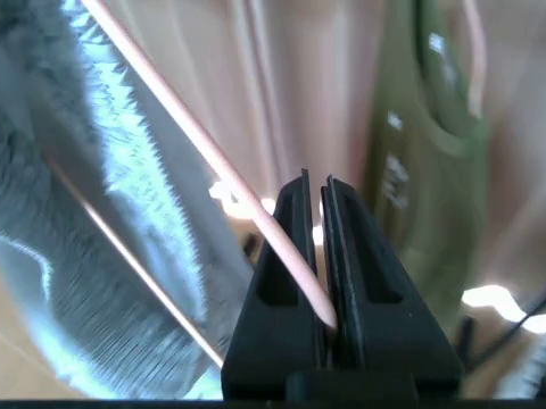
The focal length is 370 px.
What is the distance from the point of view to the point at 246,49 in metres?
0.75

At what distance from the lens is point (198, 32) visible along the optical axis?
751mm

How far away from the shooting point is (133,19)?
82.1 cm

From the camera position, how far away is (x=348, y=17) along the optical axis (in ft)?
2.02

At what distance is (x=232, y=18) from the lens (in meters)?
0.70

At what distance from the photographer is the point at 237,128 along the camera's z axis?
971 millimetres

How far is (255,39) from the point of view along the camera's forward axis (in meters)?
0.71
